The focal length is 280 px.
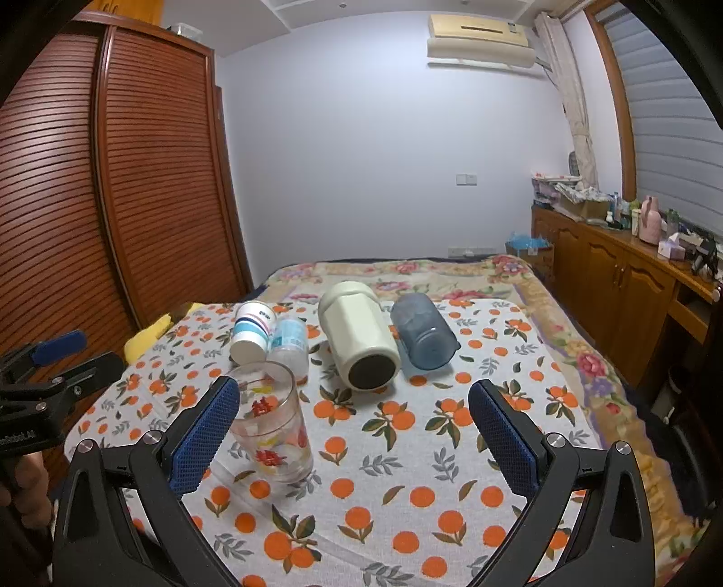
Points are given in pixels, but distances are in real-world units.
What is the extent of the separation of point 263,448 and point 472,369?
0.263 metres

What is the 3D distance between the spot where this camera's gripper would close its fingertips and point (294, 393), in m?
0.075

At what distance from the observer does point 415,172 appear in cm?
197.7

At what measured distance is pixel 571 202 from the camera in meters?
1.287

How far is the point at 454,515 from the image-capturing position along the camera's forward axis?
0.534 ft

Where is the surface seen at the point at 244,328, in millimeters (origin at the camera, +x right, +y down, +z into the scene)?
(-152, 40, 364)

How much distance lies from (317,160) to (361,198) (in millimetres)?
481

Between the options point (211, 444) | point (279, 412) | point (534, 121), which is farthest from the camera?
point (534, 121)

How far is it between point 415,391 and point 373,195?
2.023m

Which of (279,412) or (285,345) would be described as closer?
(279,412)

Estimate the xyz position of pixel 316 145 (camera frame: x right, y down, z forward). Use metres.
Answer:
(-0.304, -1.234, 1.975)

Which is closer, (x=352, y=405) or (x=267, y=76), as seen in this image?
(x=352, y=405)

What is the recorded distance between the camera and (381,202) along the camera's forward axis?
211.9cm

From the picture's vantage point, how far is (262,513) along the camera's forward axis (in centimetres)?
17.8

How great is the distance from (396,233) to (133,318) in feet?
6.357

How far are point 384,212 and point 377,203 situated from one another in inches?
3.69

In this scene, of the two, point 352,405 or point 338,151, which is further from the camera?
point 338,151

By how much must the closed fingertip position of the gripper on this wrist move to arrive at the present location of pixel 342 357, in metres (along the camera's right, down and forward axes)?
(-0.014, 0.025, 0.163)

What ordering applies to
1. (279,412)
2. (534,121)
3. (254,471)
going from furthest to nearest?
(534,121) → (254,471) → (279,412)

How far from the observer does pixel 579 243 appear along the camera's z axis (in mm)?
1271

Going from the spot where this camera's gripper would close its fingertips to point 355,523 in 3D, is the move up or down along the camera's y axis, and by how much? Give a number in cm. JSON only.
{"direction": "down", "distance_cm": 14.3}

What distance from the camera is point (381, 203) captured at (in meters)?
2.123

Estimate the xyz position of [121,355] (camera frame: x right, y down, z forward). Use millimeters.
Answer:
(-790, 190, 681)

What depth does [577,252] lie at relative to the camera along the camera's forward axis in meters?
1.306

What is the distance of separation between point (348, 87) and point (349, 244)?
4.418ft

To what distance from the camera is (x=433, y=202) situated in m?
2.057

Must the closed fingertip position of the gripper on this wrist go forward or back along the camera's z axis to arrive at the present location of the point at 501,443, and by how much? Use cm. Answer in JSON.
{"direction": "back", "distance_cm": 5.4}
